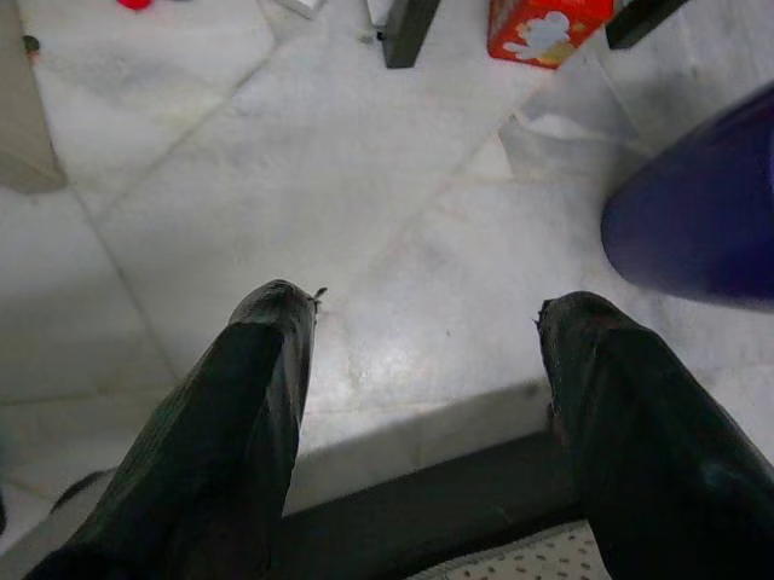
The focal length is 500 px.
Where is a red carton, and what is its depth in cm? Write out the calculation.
Location: (538, 33)
Opposite edges: (489, 34), (590, 34)
Size in the image = 590 − 489 = 101 px
Actual size ≈ 13.1 cm
Distance = focal length × actual size / size in the image = 500 × 13.1 / 101 = 64.9 cm
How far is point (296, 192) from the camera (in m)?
0.643
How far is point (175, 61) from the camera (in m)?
0.612
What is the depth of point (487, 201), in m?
0.707
